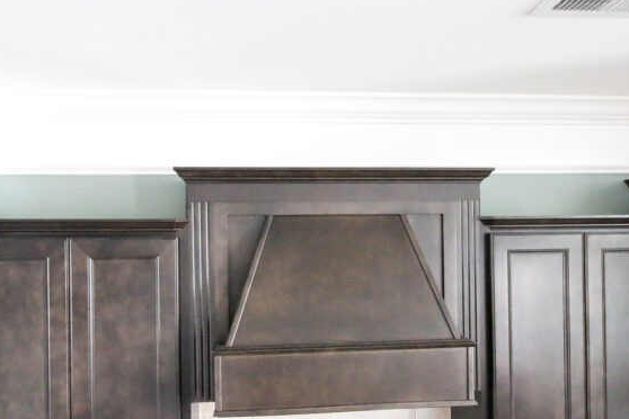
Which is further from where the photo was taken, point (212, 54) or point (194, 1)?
point (212, 54)

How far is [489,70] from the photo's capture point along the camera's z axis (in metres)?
1.80

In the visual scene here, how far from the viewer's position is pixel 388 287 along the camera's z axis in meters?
1.75

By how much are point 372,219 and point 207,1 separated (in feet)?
2.77

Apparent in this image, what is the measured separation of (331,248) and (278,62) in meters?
0.59

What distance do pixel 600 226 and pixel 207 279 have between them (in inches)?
51.6

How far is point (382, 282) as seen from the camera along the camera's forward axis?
175 cm

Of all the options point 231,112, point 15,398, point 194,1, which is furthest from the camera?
point 231,112

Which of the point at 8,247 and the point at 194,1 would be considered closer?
the point at 194,1

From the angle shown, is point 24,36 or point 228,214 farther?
point 228,214

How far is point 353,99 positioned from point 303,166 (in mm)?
303

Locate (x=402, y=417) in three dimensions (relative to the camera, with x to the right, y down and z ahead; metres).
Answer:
(0.34, 0.81, 2.09)

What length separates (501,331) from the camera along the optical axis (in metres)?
1.79

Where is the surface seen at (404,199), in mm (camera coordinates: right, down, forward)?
(293, -28, 1821)

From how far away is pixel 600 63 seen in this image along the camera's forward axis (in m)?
1.75

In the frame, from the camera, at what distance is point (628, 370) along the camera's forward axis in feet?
6.02

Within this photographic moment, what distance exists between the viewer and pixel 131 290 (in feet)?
5.48

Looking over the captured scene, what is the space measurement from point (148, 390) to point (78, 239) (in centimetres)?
51

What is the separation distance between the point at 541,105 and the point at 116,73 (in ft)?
5.03

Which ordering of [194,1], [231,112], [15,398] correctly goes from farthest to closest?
[231,112], [15,398], [194,1]

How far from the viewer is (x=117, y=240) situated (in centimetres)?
167

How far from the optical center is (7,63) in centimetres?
167

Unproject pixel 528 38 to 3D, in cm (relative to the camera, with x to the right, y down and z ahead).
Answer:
(58, -46, 153)
